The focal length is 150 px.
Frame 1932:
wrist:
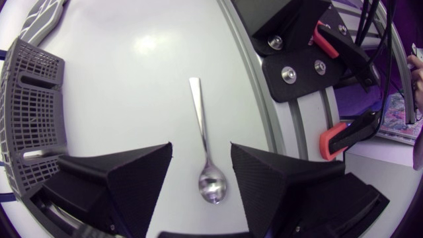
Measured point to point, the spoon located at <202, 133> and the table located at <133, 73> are 10.5 cm apart.
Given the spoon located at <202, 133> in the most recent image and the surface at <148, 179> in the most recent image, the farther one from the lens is the spoon located at <202, 133> in the most recent image.
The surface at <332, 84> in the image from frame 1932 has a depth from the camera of 10.5 cm.
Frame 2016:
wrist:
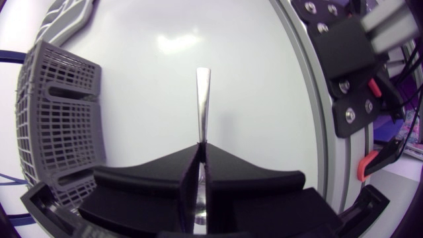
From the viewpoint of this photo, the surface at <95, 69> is 17.4 cm away.
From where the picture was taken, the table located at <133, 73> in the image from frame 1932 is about 15.8 cm away.
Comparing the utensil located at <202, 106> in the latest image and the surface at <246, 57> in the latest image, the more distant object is the surface at <246, 57> in the latest image.
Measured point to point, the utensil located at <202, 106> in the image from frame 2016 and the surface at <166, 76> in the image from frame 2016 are 8.0 cm apart.
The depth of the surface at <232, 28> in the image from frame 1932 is 14.9 cm.
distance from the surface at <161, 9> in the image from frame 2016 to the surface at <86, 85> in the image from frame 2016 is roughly 15.2 cm
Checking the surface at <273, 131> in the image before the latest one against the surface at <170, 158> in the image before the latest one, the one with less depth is the surface at <170, 158> in the image before the latest one.
